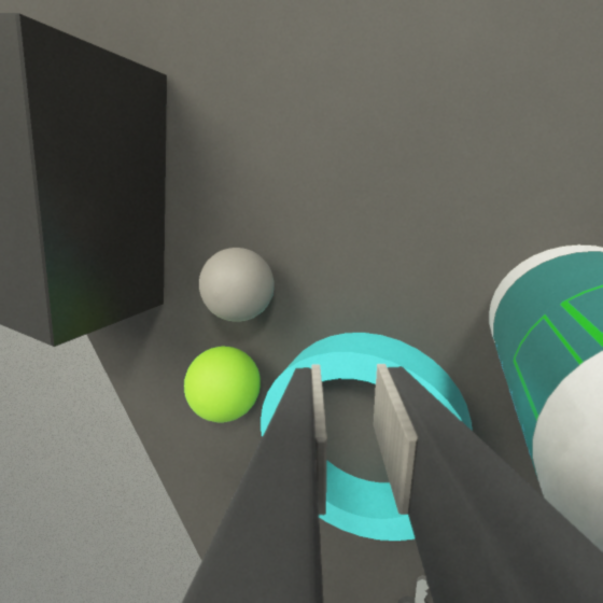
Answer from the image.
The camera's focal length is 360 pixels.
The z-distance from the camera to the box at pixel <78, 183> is 15 centimetres.
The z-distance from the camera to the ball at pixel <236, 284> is 16 centimetres.
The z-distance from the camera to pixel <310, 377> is 8 centimetres.
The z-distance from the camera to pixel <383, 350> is 16 centimetres.
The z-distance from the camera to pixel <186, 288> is 21 centimetres.
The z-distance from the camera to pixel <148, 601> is 194 centimetres.
